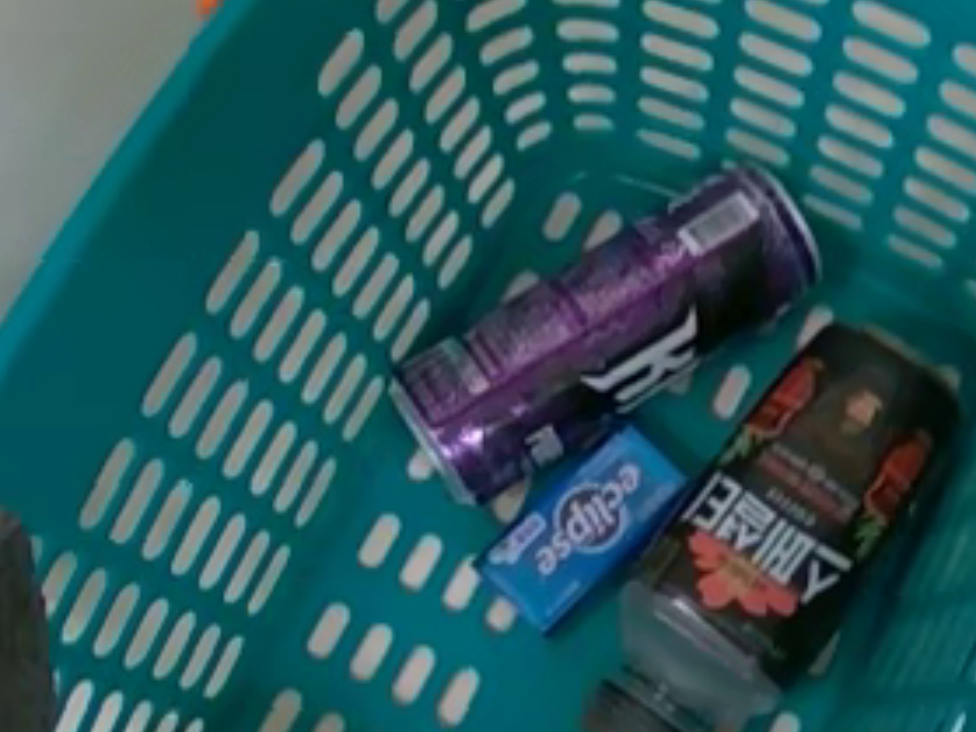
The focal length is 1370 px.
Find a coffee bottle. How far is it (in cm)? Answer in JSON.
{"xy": [792, 520], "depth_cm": 43.5}
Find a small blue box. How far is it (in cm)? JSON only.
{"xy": [585, 520], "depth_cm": 48.0}
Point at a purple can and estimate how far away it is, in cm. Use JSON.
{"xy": [606, 334], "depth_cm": 46.5}
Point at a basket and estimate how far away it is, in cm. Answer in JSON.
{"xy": [145, 236], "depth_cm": 34.0}
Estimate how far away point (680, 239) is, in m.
0.47
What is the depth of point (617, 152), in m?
0.53
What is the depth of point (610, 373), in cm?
46.7
